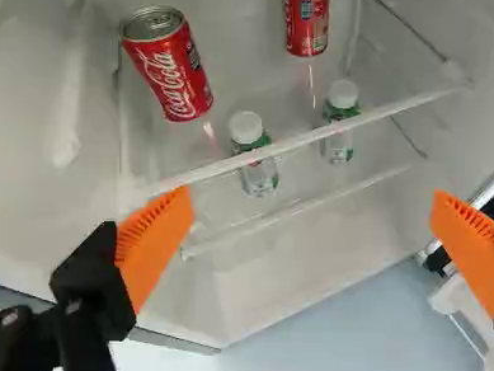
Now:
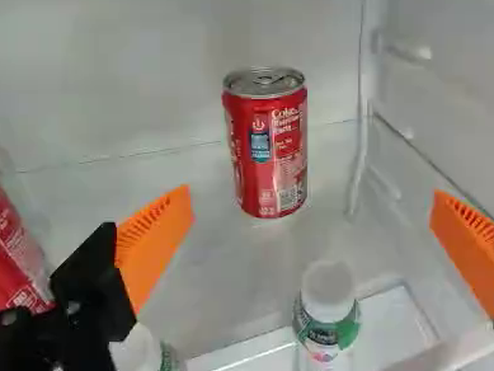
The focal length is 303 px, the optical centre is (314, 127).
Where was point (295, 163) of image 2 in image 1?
[323, 20]
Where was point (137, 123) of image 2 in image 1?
[202, 3]
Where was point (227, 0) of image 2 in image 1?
out of view
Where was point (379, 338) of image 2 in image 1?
[367, 135]
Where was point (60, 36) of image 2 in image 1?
out of view
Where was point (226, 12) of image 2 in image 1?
out of view
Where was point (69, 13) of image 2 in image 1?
out of view
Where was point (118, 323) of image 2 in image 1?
on the gripper
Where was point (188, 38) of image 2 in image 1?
out of view
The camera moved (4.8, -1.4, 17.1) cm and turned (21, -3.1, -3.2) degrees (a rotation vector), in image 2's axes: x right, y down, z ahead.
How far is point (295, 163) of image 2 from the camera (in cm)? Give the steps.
Match in image 1: (323, 20)
Lens distortion: small
Without the rotation = (323, 20) rotated by (-21, 3.1, 3.2) degrees = (341, 136)
Shift in x = 341 - 295 = 46 px
Pixels from centre = 341 - 314 = 27 px
Depth = (focal length * move right - pixels from centre * move ahead) / shift = (303 * 4.8 - 27 * 17.1) / 46 = (1454.4 - 461.7) / 46 = 992.7 / 46 = 21.6 cm
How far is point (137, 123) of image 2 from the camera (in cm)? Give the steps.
Match in image 1: (202, 3)
Lens distortion: small
Without the rotation = (202, 3) rotated by (-21, 3.1, 3.2) degrees = (232, 116)
Shift in x = 232 - 137 = 95 px
Pixels from centre = 232 - 314 = -82 px
Depth = (focal length * move right - pixels from centre * move ahead) / shift = (303 * 4.8 - (-82) * 17.1) / 95 = (1454.4 - (-1402.2)) / 95 = 2856.6 / 95 = 30.1 cm
